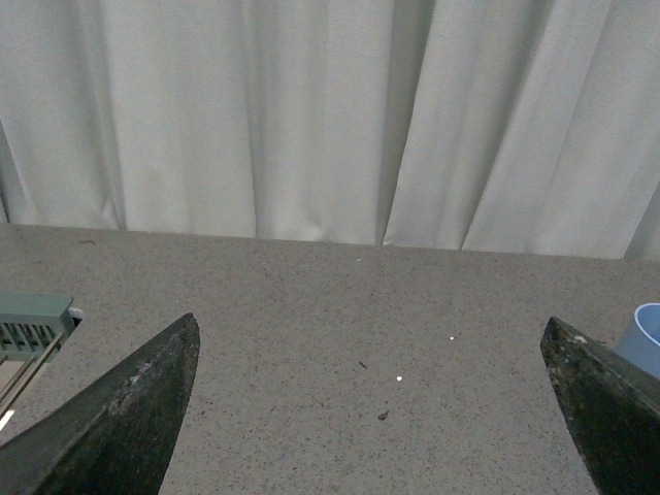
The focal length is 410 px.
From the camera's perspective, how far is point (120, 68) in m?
0.51

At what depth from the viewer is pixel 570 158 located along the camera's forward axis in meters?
0.57

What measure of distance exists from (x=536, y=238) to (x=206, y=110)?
52.4 cm

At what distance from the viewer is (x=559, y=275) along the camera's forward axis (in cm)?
61.1

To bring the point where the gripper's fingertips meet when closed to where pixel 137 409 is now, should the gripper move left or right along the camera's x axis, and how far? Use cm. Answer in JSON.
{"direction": "left", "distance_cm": 4.4}

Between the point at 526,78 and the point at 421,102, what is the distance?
0.418 ft

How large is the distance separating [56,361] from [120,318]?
0.08 meters

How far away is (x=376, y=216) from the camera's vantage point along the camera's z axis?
2.010 feet

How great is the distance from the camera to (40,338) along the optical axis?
0.49 m

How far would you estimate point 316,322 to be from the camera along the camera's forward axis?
0.49m

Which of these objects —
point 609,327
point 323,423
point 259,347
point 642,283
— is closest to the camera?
point 323,423

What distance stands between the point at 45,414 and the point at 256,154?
38.3cm

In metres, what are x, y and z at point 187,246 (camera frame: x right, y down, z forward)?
(-0.210, -0.010, 0.607)

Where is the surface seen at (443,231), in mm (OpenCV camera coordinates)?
(177, -34, 636)

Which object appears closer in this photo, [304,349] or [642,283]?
[304,349]

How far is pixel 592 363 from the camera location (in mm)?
81

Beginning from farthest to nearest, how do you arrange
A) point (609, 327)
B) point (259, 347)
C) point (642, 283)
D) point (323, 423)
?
point (642, 283) > point (609, 327) > point (259, 347) > point (323, 423)

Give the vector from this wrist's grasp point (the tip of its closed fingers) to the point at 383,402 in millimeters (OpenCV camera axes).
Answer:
(42, 129, 303)

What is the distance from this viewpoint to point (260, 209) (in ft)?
2.04

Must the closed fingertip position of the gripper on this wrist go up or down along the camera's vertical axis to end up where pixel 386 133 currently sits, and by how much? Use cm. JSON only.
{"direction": "up", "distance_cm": 18.0}

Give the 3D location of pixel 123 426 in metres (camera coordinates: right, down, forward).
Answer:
(-0.034, 0.029, 0.068)

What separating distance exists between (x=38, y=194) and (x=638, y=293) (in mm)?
890

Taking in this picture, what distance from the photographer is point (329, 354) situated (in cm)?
45.2

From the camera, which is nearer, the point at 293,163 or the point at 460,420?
the point at 460,420

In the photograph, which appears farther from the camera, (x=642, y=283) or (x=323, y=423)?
(x=642, y=283)

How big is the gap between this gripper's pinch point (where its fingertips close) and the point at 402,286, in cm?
47.1

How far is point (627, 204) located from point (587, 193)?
66 mm
